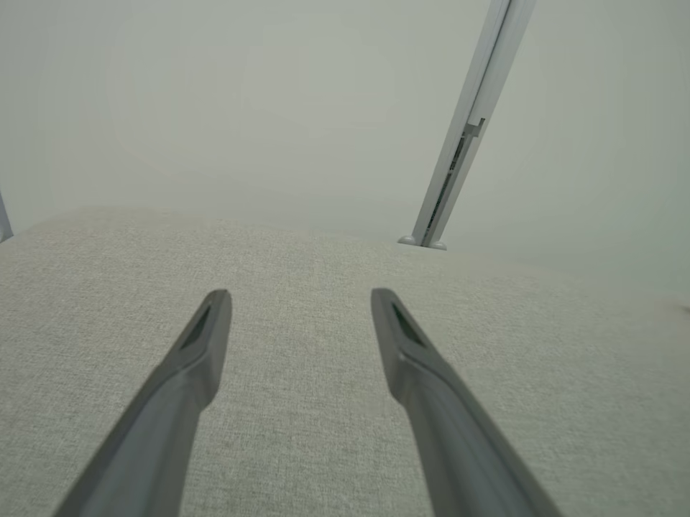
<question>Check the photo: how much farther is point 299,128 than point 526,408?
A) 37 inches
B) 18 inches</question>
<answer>B</answer>
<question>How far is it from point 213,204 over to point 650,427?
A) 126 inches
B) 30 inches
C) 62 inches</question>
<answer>B</answer>
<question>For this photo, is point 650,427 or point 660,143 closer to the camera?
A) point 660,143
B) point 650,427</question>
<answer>B</answer>
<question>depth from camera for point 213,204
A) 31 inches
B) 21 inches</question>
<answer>A</answer>
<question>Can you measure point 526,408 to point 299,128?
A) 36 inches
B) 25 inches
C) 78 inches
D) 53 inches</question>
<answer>B</answer>
